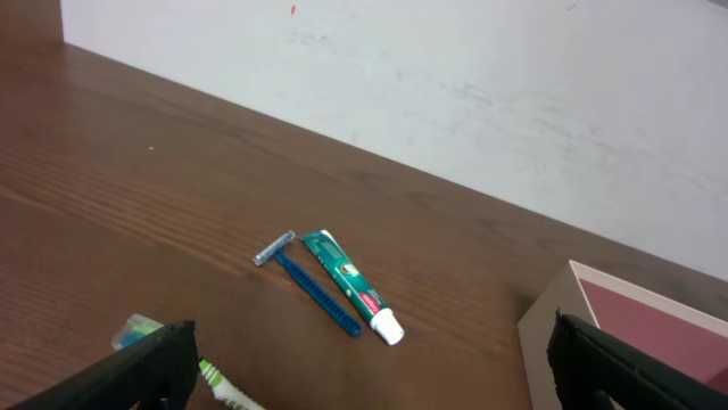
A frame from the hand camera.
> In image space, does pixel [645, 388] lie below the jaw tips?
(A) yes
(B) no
A
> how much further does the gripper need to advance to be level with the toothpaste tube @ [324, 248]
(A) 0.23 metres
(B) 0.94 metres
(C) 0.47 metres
A
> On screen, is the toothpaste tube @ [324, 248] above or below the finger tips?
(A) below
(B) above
B
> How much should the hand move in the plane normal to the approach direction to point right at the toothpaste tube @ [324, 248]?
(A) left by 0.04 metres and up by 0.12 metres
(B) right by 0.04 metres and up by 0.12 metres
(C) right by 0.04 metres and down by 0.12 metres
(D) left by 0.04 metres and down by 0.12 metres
D
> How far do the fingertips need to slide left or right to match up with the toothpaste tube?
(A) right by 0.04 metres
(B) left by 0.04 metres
B
